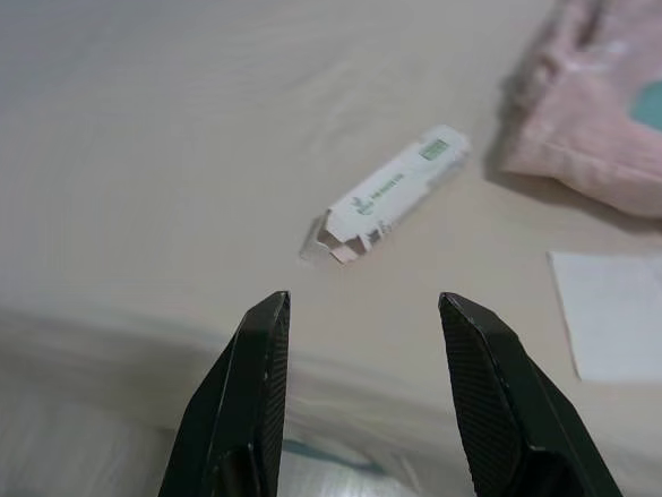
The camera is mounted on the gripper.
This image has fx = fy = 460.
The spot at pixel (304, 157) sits 408 millimeters from the camera.
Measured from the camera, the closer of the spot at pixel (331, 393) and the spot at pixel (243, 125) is the spot at pixel (331, 393).
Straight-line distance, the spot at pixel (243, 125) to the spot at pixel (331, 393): 254 millimeters.
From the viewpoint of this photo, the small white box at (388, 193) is 355 millimeters away.
